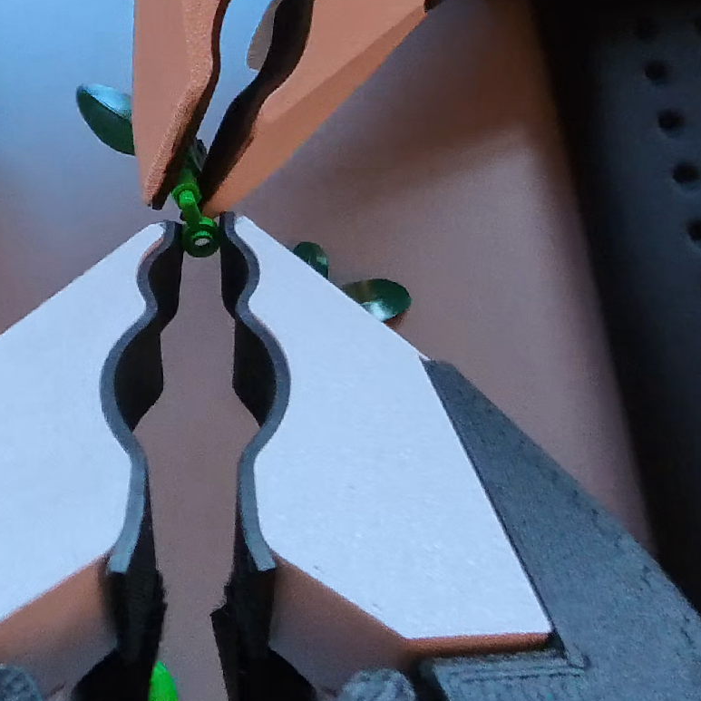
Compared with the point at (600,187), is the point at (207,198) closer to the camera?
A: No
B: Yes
B

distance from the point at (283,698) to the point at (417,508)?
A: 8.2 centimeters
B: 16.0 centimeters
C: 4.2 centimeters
B

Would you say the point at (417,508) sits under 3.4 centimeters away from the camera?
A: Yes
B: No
B

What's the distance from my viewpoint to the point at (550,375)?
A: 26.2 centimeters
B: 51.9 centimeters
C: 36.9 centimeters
A

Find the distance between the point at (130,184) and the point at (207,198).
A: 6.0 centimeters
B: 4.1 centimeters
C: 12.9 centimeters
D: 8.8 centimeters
C

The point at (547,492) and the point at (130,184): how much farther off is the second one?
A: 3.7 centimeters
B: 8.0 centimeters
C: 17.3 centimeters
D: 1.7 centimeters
C

